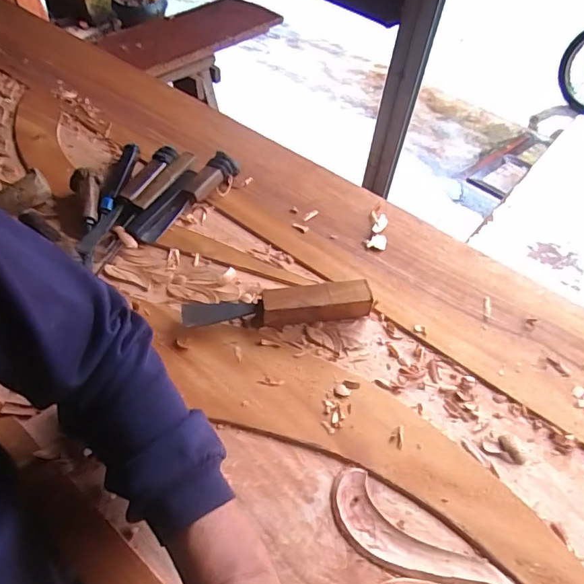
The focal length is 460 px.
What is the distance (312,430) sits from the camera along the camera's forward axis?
0.466 meters

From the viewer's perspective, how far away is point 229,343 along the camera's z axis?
1.718ft

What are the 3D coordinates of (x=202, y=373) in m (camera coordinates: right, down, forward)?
(-0.098, 0.089, 0.498)

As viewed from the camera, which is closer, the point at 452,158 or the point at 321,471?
the point at 321,471

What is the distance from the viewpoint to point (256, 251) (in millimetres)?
620

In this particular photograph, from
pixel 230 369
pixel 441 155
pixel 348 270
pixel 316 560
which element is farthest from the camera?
pixel 441 155

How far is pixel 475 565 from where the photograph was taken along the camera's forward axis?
1.307 ft

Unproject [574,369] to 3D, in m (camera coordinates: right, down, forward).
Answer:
(0.320, 0.088, 0.531)

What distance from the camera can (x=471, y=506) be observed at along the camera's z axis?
0.428m

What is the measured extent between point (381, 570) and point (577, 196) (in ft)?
2.166

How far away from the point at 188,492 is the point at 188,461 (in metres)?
0.020

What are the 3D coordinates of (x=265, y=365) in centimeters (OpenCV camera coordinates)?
(-3.0, 8.2, 50.9)

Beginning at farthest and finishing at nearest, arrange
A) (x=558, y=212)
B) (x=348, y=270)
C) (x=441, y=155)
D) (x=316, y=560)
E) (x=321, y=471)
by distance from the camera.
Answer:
(x=441, y=155)
(x=558, y=212)
(x=348, y=270)
(x=321, y=471)
(x=316, y=560)

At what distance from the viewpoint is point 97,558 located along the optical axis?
379 mm

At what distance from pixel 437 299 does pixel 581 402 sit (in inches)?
7.43

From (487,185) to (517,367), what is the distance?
6.386ft

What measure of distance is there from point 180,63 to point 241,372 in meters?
0.805

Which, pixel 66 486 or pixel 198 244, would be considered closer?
pixel 66 486

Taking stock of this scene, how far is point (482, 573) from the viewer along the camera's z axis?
395 millimetres

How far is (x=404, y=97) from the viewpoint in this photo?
1437 mm

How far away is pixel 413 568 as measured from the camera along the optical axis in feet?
1.291

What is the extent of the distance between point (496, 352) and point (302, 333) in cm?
22.6

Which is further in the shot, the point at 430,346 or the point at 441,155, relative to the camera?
the point at 441,155
